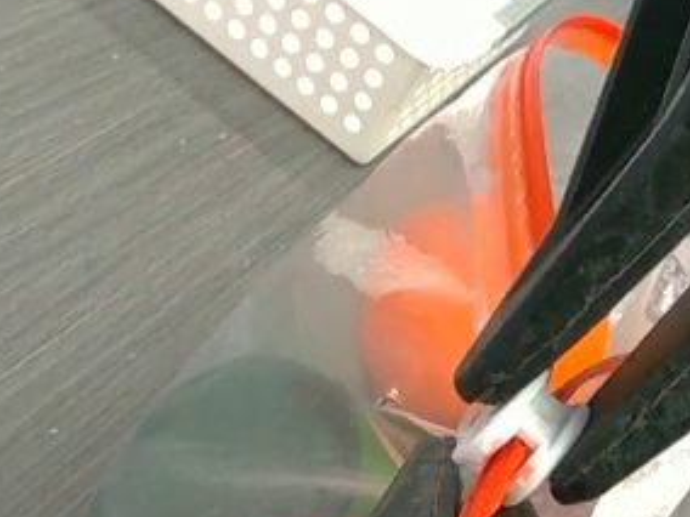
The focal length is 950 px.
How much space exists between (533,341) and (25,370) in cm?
29.9

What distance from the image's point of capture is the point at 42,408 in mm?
358

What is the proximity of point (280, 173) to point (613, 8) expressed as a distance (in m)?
0.352

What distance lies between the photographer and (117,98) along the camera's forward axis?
468mm

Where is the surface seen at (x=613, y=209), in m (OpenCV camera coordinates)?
(0.028, -0.005, 0.096)

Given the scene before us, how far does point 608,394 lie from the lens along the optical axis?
10.5 cm

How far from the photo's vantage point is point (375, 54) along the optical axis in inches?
17.61

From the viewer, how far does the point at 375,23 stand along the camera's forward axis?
436mm

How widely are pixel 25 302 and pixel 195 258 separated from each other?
7.3 cm

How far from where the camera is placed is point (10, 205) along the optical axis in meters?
0.410

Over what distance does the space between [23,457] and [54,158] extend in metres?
0.143

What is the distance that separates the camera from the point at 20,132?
0.436 meters

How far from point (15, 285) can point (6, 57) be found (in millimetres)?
126

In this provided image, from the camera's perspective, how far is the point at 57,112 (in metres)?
0.450

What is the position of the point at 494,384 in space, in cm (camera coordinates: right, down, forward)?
(1.7, 1.4, 10.7)

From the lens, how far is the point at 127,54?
48.7 centimetres

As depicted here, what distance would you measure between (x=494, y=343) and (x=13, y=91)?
0.387 metres

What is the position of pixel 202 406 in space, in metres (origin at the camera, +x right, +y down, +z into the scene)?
(-0.055, 0.059, 0.381)
